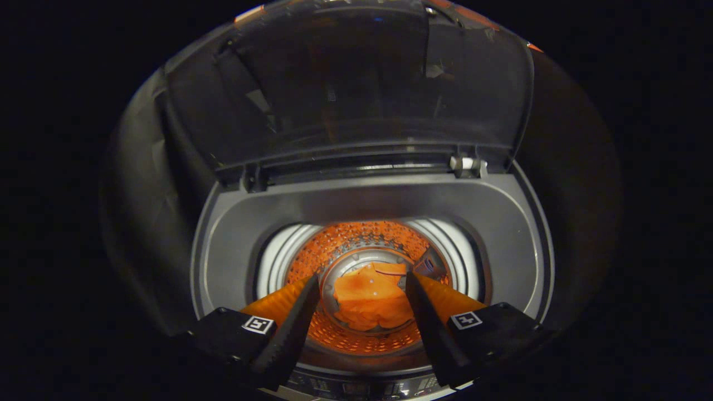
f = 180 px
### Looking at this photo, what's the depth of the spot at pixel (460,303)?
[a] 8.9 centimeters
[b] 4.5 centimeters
a

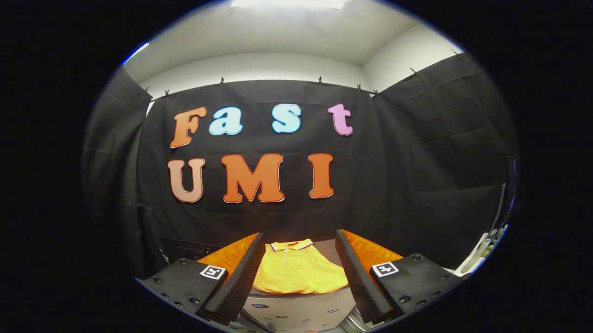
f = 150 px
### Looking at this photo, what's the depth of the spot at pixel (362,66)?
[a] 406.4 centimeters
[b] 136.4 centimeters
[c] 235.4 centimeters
c

